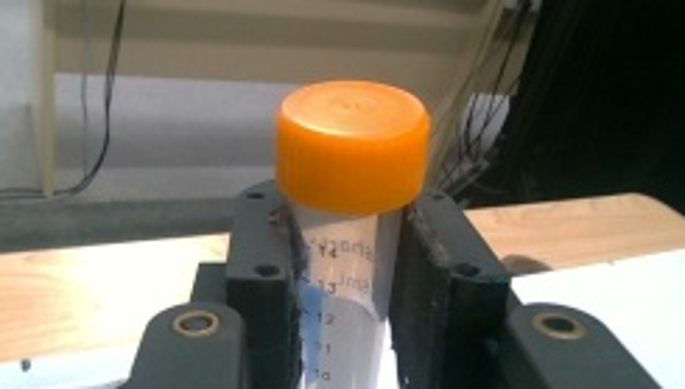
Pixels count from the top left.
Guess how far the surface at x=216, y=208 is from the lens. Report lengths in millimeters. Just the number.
1624
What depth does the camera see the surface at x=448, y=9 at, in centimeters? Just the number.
173.1
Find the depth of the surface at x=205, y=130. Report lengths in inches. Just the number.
78.9
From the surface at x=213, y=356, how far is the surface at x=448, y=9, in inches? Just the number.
69.7
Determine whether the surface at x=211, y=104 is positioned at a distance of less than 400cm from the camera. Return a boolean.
True
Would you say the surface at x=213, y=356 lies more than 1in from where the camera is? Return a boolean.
True
